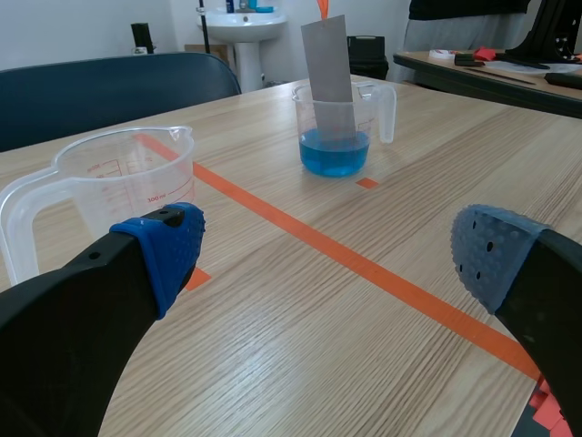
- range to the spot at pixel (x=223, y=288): 10 in
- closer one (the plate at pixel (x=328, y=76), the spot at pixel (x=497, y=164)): the plate at pixel (x=328, y=76)
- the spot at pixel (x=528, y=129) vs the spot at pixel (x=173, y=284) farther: the spot at pixel (x=528, y=129)
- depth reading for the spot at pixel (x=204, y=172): 16 in
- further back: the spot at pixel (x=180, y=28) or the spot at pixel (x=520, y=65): the spot at pixel (x=180, y=28)
